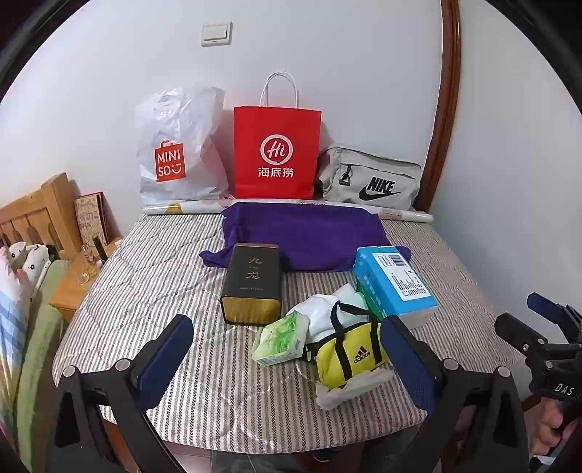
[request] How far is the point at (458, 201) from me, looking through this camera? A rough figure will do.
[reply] 61 cm
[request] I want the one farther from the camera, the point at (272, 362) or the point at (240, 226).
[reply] the point at (240, 226)
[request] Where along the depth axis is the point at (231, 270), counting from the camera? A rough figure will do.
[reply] 31 cm
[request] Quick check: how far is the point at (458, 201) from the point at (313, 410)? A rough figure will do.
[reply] 79 cm
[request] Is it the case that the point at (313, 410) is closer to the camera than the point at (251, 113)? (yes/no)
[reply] yes
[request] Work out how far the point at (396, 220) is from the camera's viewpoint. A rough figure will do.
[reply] 63 cm
